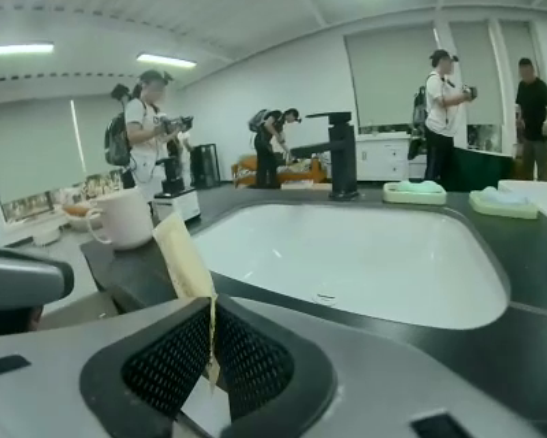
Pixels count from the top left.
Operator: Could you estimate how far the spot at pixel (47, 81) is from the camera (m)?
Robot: Roughly 1.69 metres.
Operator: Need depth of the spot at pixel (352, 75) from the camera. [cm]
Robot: The spot at pixel (352, 75) sits about 309 centimetres away.
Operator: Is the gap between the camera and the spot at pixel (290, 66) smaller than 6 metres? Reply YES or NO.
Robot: YES
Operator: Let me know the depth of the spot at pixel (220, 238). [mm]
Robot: About 347 millimetres.
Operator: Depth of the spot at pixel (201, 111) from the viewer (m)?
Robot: It's 4.30 metres away.
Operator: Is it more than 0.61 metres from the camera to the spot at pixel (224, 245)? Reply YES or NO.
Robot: NO
